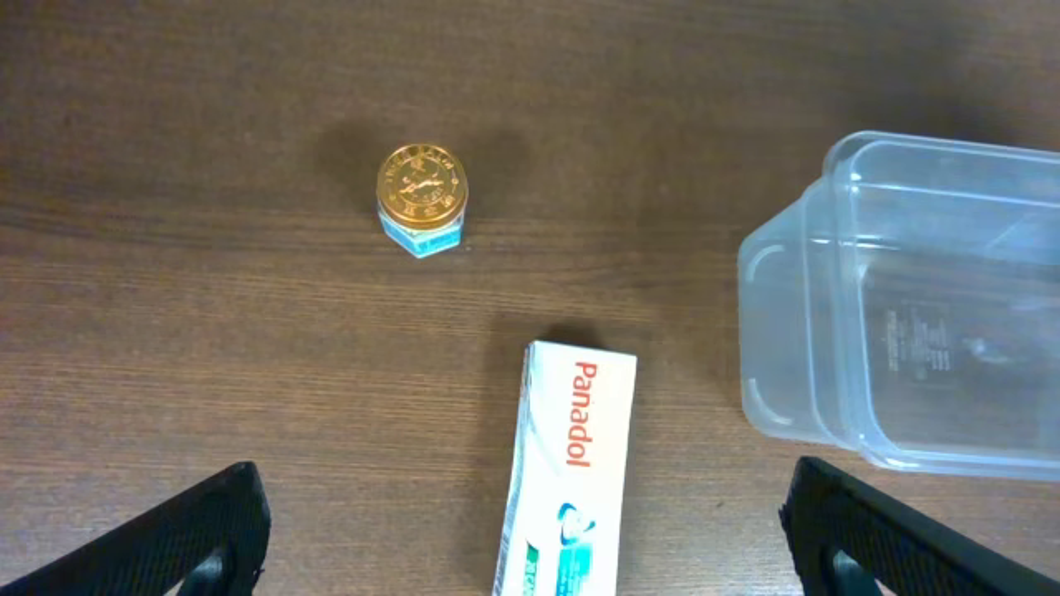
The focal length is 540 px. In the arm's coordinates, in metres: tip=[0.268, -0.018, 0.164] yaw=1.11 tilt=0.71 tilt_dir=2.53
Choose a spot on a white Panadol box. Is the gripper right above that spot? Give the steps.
White Panadol box: at (570, 472)
Going straight down, the gripper lands at: (484, 451)
Error right in the image ≈ 0.036 m
Error up in the image ≈ -0.008 m
Image right, in the arm's axes = (cos(yaw), sin(yaw)) = (cos(1.11), sin(1.11)) = (0.445, 0.896)
Image up, in the arm's axes = (-sin(yaw), cos(yaw)) = (-0.896, 0.445)
Move = error right × image right + error up × image up = 0.036 × (0.445, 0.896) + (-0.008) × (-0.896, 0.445) = (0.023, 0.029) m
Goal = tip + move = (0.268, -0.018) + (0.023, 0.029) = (0.291, 0.011) m
Length of the move = √(0.023² + 0.029²) = 0.037 m
Lined up (within 0.02 m)? 0.037 ≥ 0.02, so no
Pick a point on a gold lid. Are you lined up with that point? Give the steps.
Gold lid: at (421, 196)
Going straight down, the gripper lands at: (484, 451)
Error right in the image ≈ -0.034 m
Error up in the image ≈ 0.111 m
Image right, in the arm's axes = (cos(yaw), sin(yaw)) = (cos(1.11), sin(1.11)) = (0.445, 0.896)
Image up, in the arm's axes = (-sin(yaw), cos(yaw)) = (-0.896, 0.445)
Move = error right × image right + error up × image up = -0.034 × (0.445, 0.896) + 0.111 × (-0.896, 0.445) = (-0.115, 0.019) m
Goal = tip + move = (0.268, -0.018) + (-0.115, 0.019) = (0.153, 0.001) m
Length of the move = √((-0.115)² + 0.019²) = 0.117 m
Lined up (within 0.02 m)? 0.117 ≥ 0.02, so no
